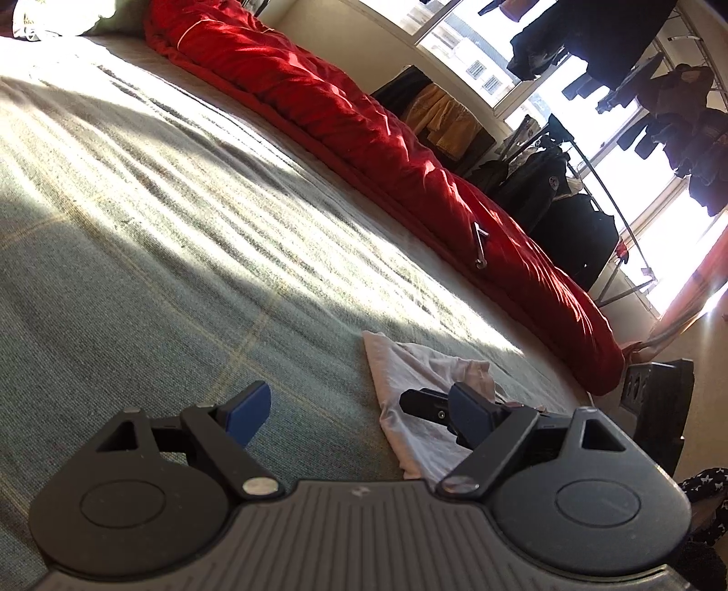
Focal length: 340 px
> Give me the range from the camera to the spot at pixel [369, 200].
Roughly 61.2 centimeters
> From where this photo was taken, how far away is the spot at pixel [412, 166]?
Roughly 65.1 centimeters
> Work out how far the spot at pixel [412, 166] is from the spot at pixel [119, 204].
Roughly 57.6 centimeters
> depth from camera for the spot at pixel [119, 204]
Roughly 19.9 centimeters
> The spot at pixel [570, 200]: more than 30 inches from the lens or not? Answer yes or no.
Yes
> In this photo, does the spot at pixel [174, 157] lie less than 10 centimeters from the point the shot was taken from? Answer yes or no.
No
